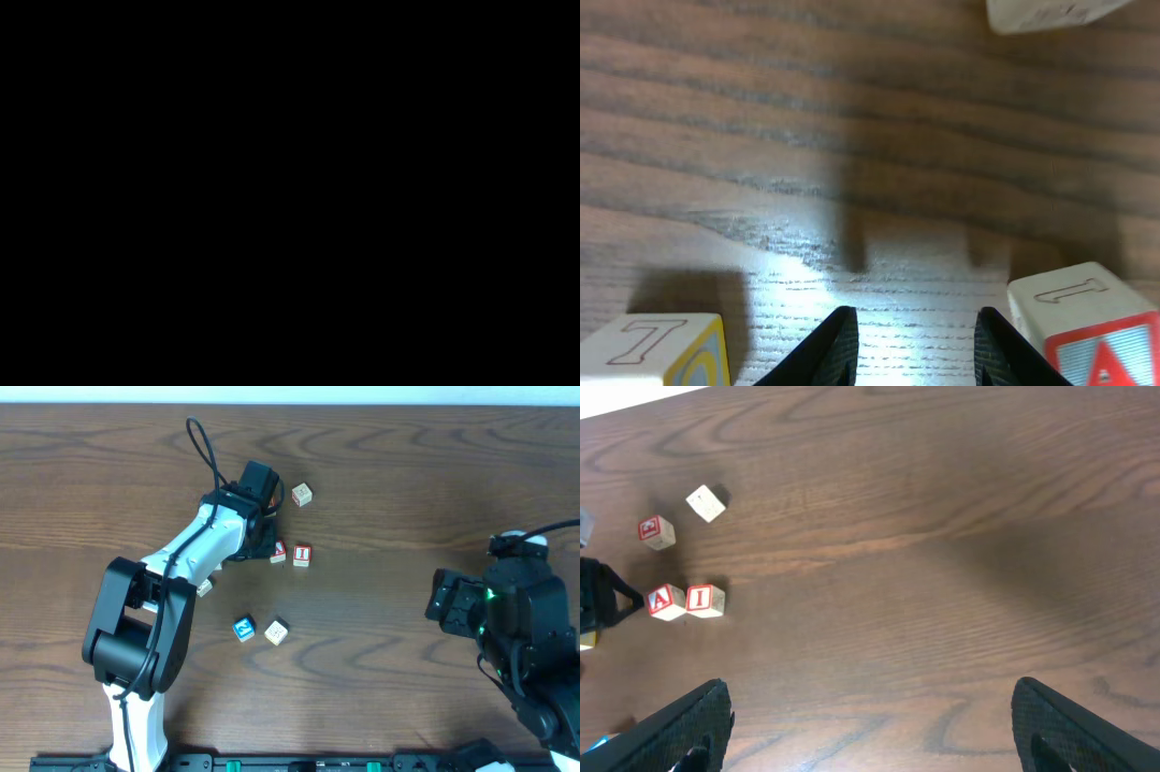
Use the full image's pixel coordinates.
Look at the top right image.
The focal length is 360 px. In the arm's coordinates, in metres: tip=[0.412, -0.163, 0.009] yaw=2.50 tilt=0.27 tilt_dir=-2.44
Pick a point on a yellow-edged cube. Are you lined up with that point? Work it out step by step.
Yellow-edged cube: at (646, 353)
Where the gripper would land: (906, 294)
Gap right in the picture ≈ -0.067 m
Gap up in the picture ≈ -0.006 m
Picture right, in the arm's axes = (cos(yaw), sin(yaw)) = (cos(2.50), sin(2.50)) = (-0.801, 0.598)
Picture up, in the arm's axes = (-sin(yaw), cos(yaw)) = (-0.598, -0.801)
Move = gap right × picture right + gap up × picture up = -0.067 × (-0.801, 0.598) + (-0.006) × (-0.598, -0.801) = (0.057, -0.035) m
New position = tip + move = (0.412, -0.163) + (0.057, -0.035) = (0.469, -0.198) m
Length of the move = √(0.057² + (-0.035)²) = 0.067 m
Lined up (within 0.02 m)? 0.067 ≥ 0.02, so no
